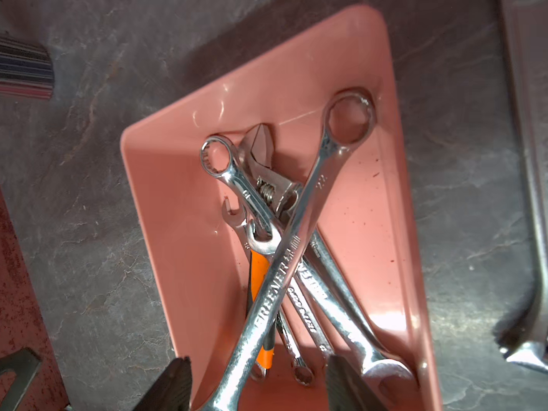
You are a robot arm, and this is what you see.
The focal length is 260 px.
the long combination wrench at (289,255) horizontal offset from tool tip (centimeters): right: 2.3
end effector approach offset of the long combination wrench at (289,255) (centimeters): 8.9
